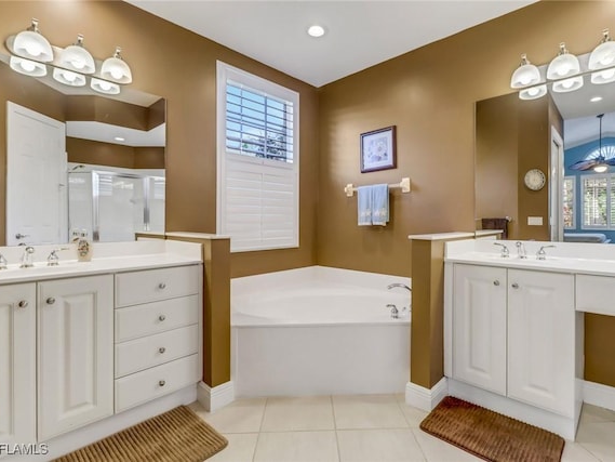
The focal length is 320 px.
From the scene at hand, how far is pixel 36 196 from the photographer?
1852 mm

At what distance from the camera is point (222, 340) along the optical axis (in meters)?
1.95

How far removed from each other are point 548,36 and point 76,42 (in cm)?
302

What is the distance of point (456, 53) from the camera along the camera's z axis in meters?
2.45

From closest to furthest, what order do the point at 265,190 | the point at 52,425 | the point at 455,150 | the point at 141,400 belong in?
the point at 52,425 → the point at 141,400 → the point at 455,150 → the point at 265,190

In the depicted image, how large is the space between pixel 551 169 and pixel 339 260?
191cm

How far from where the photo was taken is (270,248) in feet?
10.0

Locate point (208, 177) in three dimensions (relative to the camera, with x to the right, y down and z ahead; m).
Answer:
(-0.80, -0.43, 2.60)

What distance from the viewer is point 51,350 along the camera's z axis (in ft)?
4.81

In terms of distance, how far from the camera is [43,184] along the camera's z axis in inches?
74.0

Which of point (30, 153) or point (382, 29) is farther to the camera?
point (382, 29)

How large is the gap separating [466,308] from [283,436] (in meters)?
1.26

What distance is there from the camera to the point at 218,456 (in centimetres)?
153

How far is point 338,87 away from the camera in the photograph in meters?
3.24

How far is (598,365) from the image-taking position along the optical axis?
1835mm

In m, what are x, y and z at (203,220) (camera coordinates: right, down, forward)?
(-0.83, -0.09, 2.59)

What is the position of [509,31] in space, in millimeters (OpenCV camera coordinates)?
(1438, -1412, 2192)

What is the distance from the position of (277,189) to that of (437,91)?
5.38 feet

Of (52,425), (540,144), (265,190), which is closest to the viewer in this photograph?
(52,425)

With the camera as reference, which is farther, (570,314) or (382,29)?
(382,29)

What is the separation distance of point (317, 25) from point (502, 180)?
1.77 m

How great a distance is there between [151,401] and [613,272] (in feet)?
8.07

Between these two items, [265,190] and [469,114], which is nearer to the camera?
[469,114]
